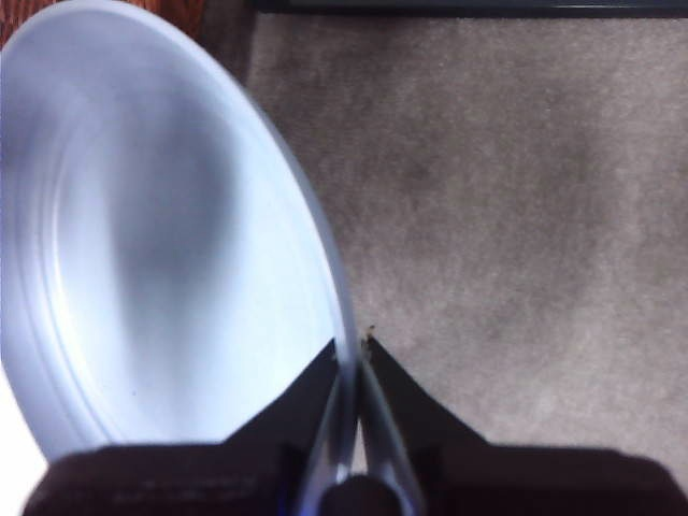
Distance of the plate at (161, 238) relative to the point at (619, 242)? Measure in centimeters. 18.3 cm
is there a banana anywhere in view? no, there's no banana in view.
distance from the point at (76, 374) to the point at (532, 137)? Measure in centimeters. 22.9 cm
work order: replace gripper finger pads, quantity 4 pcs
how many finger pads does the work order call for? 4 pcs
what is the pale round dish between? it's between the two gripper fingers.
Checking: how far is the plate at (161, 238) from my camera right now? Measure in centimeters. 19.7 cm
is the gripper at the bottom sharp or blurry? pretty blurry
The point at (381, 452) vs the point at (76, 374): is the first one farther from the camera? no
